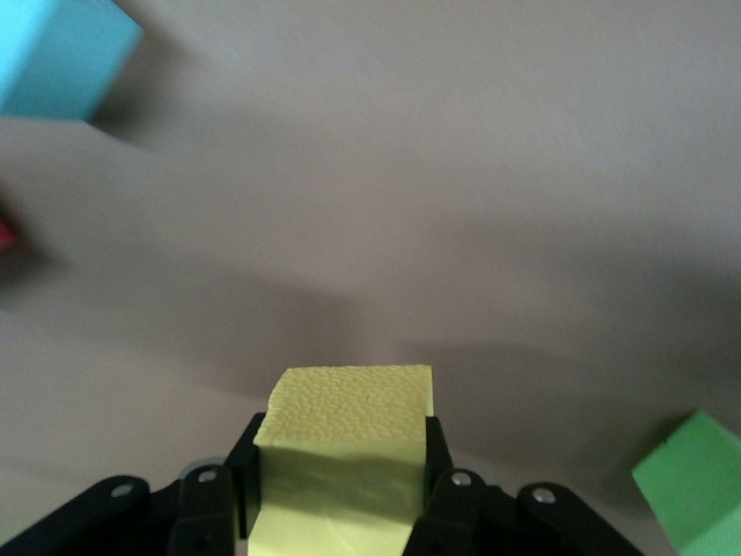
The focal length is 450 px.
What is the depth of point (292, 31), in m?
0.224
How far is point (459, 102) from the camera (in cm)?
22.8
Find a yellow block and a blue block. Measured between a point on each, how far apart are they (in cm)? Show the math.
Yellow block: at (340, 437), depth ≈ 13.4 cm
Blue block: at (65, 49), depth ≈ 19.5 cm
Offset in the image plane ≈ 19.4 cm
Depth offset = 19.5 - 13.4 = 6.1 cm
Total distance = √(offset in the image plane² + depth offset²) = √(19.4² + 6.1²) = 20.3 cm
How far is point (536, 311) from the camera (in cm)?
25.9
